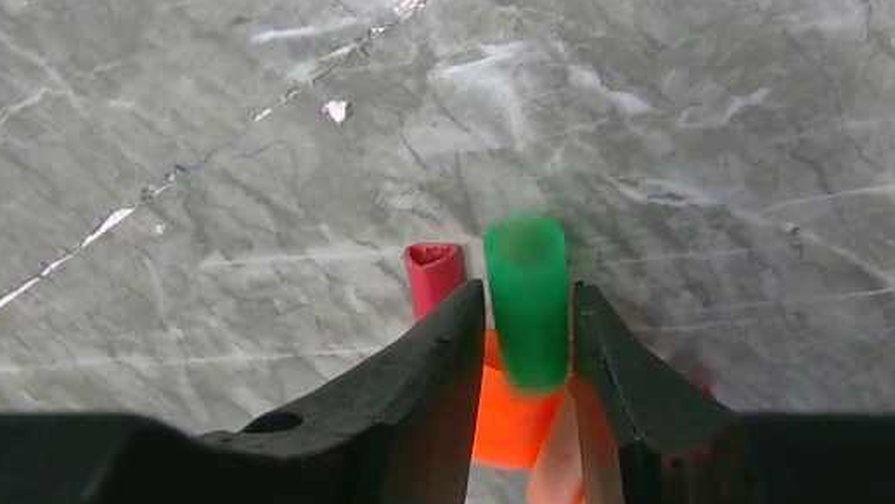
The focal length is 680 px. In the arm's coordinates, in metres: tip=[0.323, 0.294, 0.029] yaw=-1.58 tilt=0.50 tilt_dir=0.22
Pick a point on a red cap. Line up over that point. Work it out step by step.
Red cap: pixel (435, 262)
Where the gripper would land: (524, 299)
Error right in the picture ≈ -0.021 m
Error up in the picture ≈ 0.005 m
Picture right, in the arm's axes = (cos(yaw), sin(yaw)) = (cos(-1.58), sin(-1.58)) = (-0.009, -1.000)
Picture up, in the arm's axes = (-sin(yaw), cos(yaw)) = (1.000, -0.009)
Move = error right × picture right + error up × picture up = -0.021 × (-0.009, -1.000) + 0.005 × (1.000, -0.009) = (0.005, 0.021) m
Goal = tip + move = (0.323, 0.294) + (0.005, 0.021) = (0.328, 0.315) m
Distance to move = √(0.005² + 0.021²) = 0.022 m
Lined up already (within 0.02 m)? 0.022 ≥ 0.02, so no
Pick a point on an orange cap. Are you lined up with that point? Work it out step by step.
Orange cap: pixel (515, 421)
Where the gripper would land: (524, 299)
Error right in the picture ≈ -0.003 m
Error up in the picture ≈ -0.034 m
Picture right, in the arm's axes = (cos(yaw), sin(yaw)) = (cos(-1.58), sin(-1.58)) = (-0.009, -1.000)
Picture up, in the arm's axes = (-sin(yaw), cos(yaw)) = (1.000, -0.009)
Move = error right × picture right + error up × picture up = -0.003 × (-0.009, -1.000) + (-0.034) × (1.000, -0.009) = (-0.034, 0.003) m
Goal = tip + move = (0.323, 0.294) + (-0.034, 0.003) = (0.289, 0.297) m
Distance to move = √((-0.034)² + 0.003²) = 0.034 m
Lined up (within 0.02 m)? 0.034 ≥ 0.02, so no
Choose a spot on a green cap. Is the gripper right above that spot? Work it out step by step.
Green cap: pixel (527, 248)
Where the gripper would land: (524, 299)
Error right in the picture ≈ 0.002 m
Error up in the picture ≈ 0.014 m
Picture right, in the arm's axes = (cos(yaw), sin(yaw)) = (cos(-1.58), sin(-1.58)) = (-0.009, -1.000)
Picture up, in the arm's axes = (-sin(yaw), cos(yaw)) = (1.000, -0.009)
Move = error right × picture right + error up × picture up = 0.002 × (-0.009, -1.000) + 0.014 × (1.000, -0.009) = (0.014, -0.002) m
Goal = tip + move = (0.323, 0.294) + (0.014, -0.002) = (0.337, 0.292) m
Distance to move = √(0.014² + (-0.002)²) = 0.014 m
Lined up (within 0.02 m)? 0.014 < 0.02, so yes
